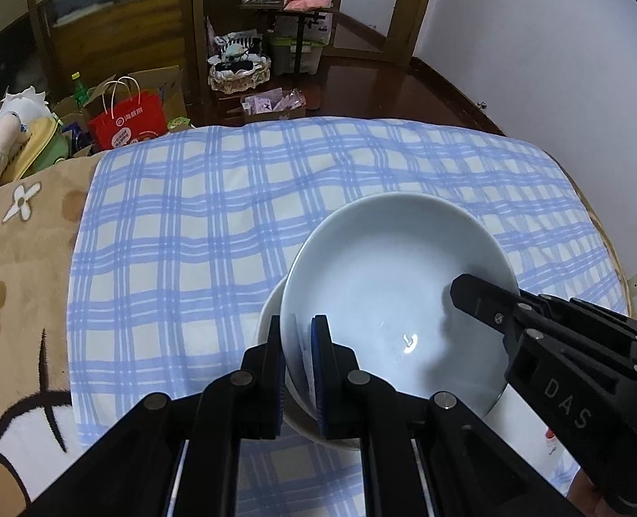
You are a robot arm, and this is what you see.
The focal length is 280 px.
Query: What depth would a depth sensor at the camera report for the surface at column 437, row 360? No need to be exact. Say it as you would aloud.
Result: One hundred forty-one millimetres
Query: Is distance camera to the red bag at pixel column 130, row 120 smaller than 400 millimetres? Yes or no?
Result: No
Query: Estimate how far from the lens the surface at column 519, row 283 is. No need to be exact. Say it as you would aloud.
Result: Two hundred sixty-nine millimetres
Query: How much farther from the camera is the surface at column 291, row 116 than the blue checked cloth at pixel column 213, row 211? No need to be exact. Say it as you would aloud.
Result: Six hundred ninety-six millimetres
Query: Is the surface at column 212, row 242 or is the surface at column 394, row 94 the farther one from the camera?
Result: The surface at column 394, row 94
Query: What's the z-distance of the surface at column 177, row 299 from the camera? No need to be exact. Say it as you would aloud.
Result: Two hundred fourteen millimetres
Query: I'm checking: the surface at column 433, row 68 further than 680 millimetres from the camera? Yes or no?
Result: Yes
Query: Calculate the distance from the red bag at pixel column 130, row 120 to the blue checked cloth at pixel column 213, row 211. No need to be exact. Say it as you would aloud.
Result: Six hundred sixty-two millimetres
